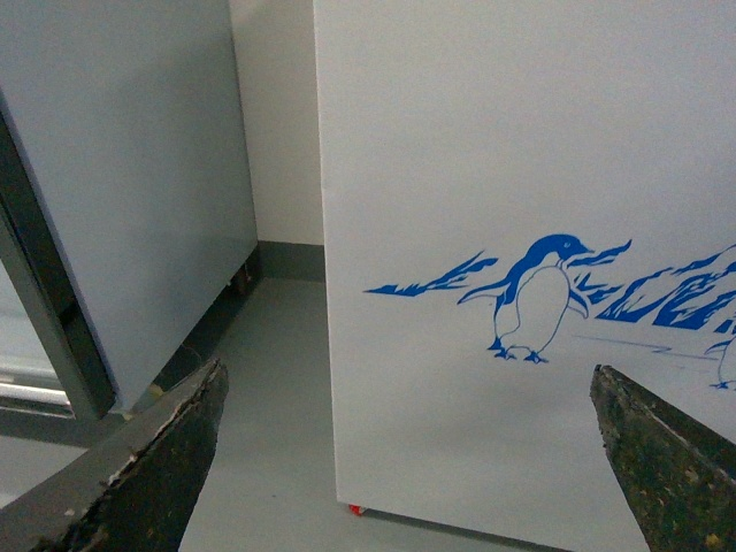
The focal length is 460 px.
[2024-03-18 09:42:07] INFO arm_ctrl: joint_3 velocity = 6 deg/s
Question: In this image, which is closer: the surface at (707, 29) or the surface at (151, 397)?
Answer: the surface at (707, 29)

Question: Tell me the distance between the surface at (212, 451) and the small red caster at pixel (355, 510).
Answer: approximately 605 mm

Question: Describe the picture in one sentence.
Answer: Two dark, worn gripper fingers point toward a white panel with blue penguin and ice artwork, with a grey cabinet-like unit to the left on a grey floor.

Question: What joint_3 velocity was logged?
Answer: The logged joint_3 velocity was 6 deg/s.

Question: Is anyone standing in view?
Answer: No, nobody is visible.

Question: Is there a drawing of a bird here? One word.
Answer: Yes

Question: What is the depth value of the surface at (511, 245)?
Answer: approximately 369 mm

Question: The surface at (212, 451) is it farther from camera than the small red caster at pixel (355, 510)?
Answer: no

